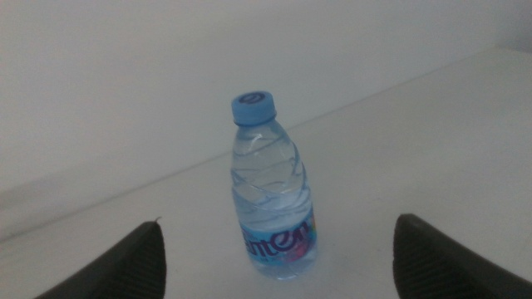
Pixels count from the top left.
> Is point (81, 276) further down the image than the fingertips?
Yes.
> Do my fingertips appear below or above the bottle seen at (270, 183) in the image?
The fingertips appear below the bottle seen at (270, 183) in the image.
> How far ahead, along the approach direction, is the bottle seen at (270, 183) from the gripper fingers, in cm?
Estimated 14.8 cm.
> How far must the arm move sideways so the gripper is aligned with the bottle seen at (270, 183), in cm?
Something like 0.1 cm left.
